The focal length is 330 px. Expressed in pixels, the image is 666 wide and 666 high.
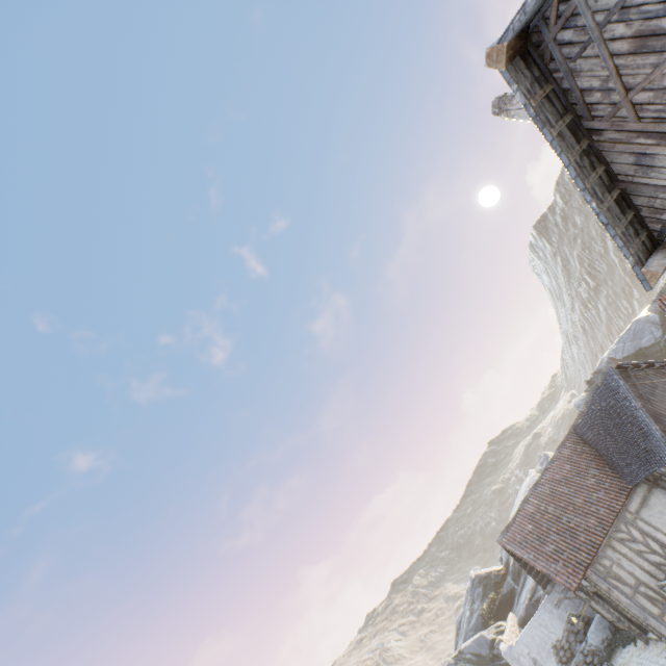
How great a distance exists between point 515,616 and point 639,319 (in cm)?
2692

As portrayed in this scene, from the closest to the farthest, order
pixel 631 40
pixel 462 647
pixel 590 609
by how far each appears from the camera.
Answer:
pixel 631 40, pixel 590 609, pixel 462 647

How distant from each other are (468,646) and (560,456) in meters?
19.2

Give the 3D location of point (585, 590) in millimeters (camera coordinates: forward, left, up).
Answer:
(15148, -11480, -11716)

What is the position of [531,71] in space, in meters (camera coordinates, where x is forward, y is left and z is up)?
(5.13, -3.06, 4.03)

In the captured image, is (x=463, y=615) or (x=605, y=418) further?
(x=463, y=615)

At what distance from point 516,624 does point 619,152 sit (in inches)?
1348

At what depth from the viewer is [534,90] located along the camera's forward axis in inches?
202

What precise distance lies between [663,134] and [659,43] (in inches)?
45.9

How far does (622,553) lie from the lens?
1398 cm

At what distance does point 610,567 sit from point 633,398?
7.17m

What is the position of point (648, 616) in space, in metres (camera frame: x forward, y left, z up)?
(12.71, -12.06, -10.82)

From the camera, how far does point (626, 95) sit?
15.5ft

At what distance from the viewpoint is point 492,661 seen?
24.2 meters

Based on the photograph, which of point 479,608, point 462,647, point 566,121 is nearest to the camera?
point 566,121

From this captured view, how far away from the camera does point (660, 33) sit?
416 centimetres

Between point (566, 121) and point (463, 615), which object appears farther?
point (463, 615)

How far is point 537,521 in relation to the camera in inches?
667

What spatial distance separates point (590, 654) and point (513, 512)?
21658 mm

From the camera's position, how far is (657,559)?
13.6 meters

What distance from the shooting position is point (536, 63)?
17.0 ft

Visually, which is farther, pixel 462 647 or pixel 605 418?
pixel 462 647

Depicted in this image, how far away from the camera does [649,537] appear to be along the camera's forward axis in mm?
13984
